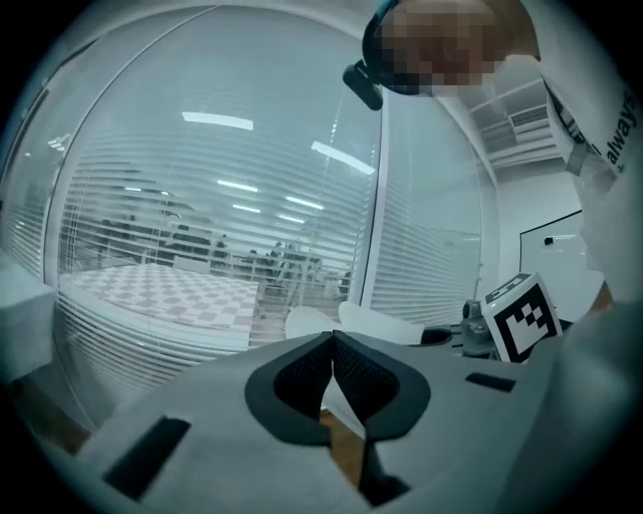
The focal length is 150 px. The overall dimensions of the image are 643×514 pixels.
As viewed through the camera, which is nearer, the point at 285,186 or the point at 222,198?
the point at 222,198

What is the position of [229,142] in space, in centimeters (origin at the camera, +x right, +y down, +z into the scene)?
(-22.3, -26.9, 26.5)

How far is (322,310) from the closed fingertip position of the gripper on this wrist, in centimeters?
29.0

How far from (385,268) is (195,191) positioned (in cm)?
53.6

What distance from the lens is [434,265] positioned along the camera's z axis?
0.570 meters

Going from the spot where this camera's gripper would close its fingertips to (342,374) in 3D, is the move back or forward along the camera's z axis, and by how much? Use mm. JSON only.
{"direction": "back", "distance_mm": 24}

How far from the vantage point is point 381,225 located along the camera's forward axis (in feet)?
1.378

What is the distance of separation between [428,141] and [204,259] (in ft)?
3.312

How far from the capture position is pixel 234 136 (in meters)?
0.268

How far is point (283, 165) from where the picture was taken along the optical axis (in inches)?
12.75

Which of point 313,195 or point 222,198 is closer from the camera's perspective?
point 222,198

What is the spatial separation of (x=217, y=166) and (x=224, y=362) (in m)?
0.376

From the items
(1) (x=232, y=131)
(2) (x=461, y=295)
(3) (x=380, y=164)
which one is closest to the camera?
(1) (x=232, y=131)

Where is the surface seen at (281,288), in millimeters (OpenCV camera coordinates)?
(-102, 72, 342)

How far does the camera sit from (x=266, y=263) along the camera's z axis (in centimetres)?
32.6

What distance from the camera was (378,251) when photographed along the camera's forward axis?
1.375ft

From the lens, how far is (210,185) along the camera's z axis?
26.2 centimetres

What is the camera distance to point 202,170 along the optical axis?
0.249 metres

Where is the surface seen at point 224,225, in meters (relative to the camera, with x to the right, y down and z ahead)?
(-0.214, -0.069, 0.283)

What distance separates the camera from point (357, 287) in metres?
0.415

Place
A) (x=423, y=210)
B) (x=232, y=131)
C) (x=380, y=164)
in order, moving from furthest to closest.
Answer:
(x=423, y=210)
(x=380, y=164)
(x=232, y=131)

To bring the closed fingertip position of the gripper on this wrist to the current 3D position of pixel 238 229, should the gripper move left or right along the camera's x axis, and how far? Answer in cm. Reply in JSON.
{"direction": "left", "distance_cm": 19.5}

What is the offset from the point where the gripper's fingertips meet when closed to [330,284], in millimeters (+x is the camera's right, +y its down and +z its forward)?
(3, 16, 280)

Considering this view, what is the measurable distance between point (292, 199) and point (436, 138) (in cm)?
90.6

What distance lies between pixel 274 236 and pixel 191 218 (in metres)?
0.187

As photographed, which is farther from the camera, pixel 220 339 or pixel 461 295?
pixel 461 295

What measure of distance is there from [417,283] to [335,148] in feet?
1.787
